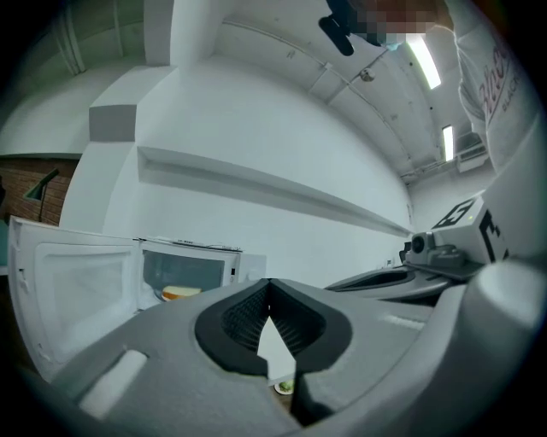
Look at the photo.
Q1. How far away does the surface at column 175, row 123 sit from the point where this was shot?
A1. 0.57 meters.

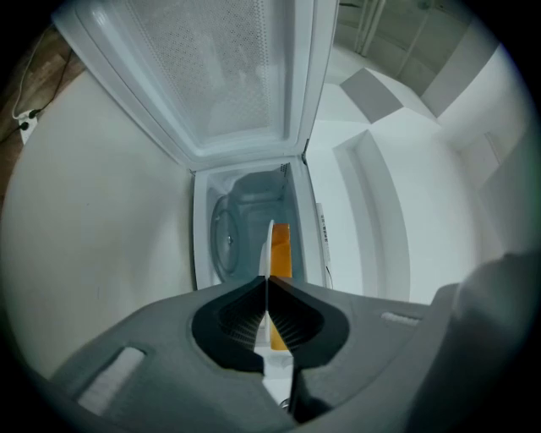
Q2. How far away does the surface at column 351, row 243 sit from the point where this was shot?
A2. 0.54 meters.

